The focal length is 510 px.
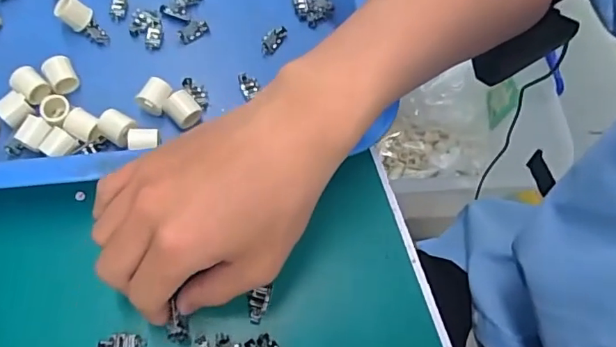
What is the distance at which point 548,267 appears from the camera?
0.342 metres

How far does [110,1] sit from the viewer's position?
0.377 m

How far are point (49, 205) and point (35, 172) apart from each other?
51 mm

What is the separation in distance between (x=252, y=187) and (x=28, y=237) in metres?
0.179

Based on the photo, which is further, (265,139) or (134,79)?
(134,79)

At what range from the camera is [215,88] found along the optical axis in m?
0.357

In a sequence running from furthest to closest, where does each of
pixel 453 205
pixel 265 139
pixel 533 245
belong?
pixel 453 205 > pixel 533 245 > pixel 265 139

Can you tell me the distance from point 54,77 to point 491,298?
1.236 ft

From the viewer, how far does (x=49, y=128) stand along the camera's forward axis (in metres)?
0.322

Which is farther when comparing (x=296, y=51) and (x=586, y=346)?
(x=296, y=51)

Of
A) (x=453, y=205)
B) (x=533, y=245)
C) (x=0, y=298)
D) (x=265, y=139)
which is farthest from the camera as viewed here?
(x=453, y=205)

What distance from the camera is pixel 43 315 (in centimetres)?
30.8

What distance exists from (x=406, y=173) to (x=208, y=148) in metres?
0.721

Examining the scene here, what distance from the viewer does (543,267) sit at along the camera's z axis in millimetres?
345

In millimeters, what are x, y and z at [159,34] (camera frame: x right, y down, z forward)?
(-109, -101, 369)

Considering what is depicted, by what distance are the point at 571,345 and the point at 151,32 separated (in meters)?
0.344

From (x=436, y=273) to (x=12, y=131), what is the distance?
37.9 cm

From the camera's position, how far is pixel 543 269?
0.346 m

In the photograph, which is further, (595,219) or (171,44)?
(171,44)

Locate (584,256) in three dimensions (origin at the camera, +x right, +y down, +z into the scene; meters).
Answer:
(0.164, 0.049, 0.320)

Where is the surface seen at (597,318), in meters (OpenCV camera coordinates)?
(0.166, 0.084, 0.308)

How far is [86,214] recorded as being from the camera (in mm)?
334

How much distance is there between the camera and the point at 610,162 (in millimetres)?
303
